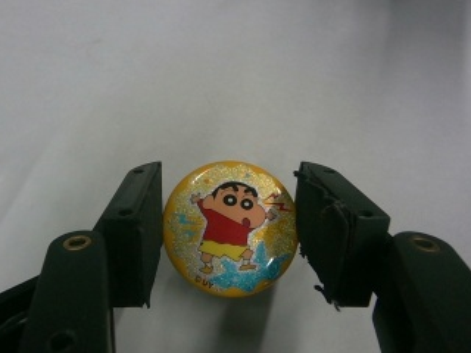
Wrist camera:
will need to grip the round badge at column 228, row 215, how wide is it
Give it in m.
roughly 0.04 m
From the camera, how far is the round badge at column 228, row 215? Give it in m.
That's 0.09 m.
